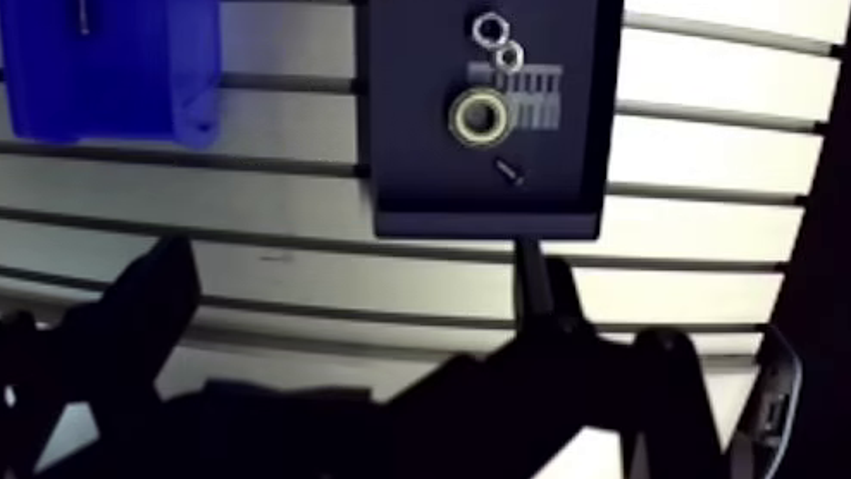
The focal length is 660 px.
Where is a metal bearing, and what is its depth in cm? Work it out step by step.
Location: (481, 114)
Opposite edges: (448, 118), (509, 118)
Size in pixels = 509 - 448 = 61 px
Real size ≈ 3.2 cm
Distance = focal length * real size / size in pixels = 660 * 3.2 / 61 = 34.6 cm
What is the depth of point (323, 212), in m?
0.386
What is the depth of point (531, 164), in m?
0.369
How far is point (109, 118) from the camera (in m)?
0.327
